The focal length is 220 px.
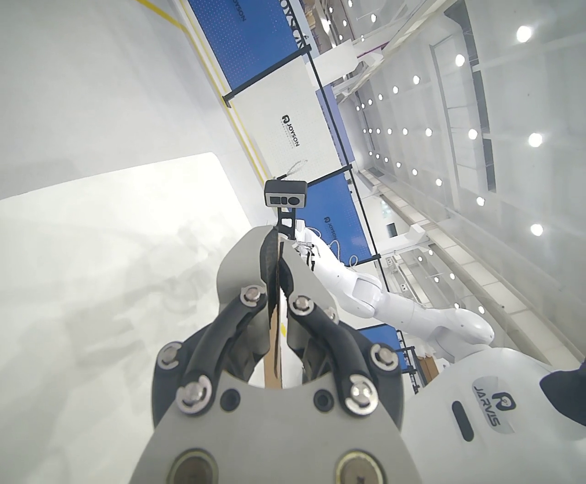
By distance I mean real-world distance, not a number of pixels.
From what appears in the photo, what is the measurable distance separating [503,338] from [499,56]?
492.8 cm

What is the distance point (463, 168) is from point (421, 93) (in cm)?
204.6

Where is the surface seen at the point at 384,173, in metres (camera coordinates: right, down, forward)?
(3.464, -2.397, 7.175)

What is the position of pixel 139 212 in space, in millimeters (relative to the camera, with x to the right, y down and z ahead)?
(-231, -55, 354)

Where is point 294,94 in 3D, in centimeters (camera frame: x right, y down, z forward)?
(17.1, -181.4, 257.0)

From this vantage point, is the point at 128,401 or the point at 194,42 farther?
the point at 194,42

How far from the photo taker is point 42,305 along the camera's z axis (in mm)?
203

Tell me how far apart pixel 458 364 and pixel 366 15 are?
7034 millimetres

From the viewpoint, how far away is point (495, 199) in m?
4.073

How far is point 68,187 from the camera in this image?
0.858 ft

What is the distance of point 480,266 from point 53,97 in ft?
22.100

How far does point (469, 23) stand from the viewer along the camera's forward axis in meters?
3.141

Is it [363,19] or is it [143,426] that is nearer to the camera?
[143,426]

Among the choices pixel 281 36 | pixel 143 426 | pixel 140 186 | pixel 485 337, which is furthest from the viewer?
pixel 281 36

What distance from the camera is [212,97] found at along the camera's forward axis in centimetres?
239.2

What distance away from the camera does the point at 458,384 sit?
15.97 inches

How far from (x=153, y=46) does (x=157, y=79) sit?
38.4 centimetres

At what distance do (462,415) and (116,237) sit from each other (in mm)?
651

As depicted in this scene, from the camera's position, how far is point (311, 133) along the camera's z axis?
8.950 ft

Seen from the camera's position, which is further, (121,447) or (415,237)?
(415,237)

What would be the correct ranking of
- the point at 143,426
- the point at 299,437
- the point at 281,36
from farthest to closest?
the point at 281,36
the point at 143,426
the point at 299,437

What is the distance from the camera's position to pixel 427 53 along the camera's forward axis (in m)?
4.256

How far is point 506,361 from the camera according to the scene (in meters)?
0.393
